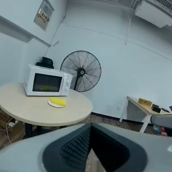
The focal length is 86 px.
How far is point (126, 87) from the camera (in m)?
2.132
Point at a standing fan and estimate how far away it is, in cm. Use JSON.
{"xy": [85, 72], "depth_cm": 165.8}
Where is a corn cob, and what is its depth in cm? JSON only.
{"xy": [57, 100], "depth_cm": 71.6}
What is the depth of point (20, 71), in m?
1.398
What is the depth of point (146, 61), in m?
2.039
